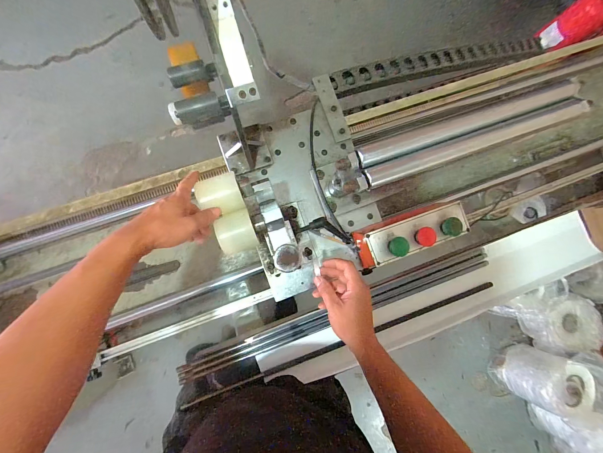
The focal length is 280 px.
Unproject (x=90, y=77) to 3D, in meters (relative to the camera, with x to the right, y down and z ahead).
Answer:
(-1.033, -0.726, 1.348)

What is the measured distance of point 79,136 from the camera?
4.371 feet

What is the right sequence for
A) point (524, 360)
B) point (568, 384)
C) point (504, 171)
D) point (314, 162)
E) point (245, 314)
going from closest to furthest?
point (314, 162) → point (245, 314) → point (504, 171) → point (568, 384) → point (524, 360)

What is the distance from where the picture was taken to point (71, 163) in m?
1.321

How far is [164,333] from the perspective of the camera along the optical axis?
66.9 cm

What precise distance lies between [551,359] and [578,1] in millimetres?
1556

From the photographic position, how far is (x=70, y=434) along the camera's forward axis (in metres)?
1.195

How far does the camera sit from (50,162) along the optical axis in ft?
4.296

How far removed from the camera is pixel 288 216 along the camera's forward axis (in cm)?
62.5

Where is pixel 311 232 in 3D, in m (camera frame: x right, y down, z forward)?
(0.022, 0.014, 0.631)

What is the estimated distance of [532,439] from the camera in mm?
1386

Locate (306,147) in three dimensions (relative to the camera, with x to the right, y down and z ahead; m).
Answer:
(0.011, -0.187, 0.650)

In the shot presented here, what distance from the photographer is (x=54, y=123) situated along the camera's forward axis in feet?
4.344

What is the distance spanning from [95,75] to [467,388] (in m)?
2.443

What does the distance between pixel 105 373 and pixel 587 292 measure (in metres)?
2.427

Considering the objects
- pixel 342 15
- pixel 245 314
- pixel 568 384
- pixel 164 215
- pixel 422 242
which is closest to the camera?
pixel 164 215

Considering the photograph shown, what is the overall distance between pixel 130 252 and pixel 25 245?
56.6 cm

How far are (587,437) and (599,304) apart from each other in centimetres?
78.6

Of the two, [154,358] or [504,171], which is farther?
[154,358]

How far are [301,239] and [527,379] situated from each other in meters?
1.358

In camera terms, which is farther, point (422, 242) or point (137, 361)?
point (137, 361)

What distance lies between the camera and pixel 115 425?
1235mm

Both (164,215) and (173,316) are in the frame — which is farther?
(173,316)
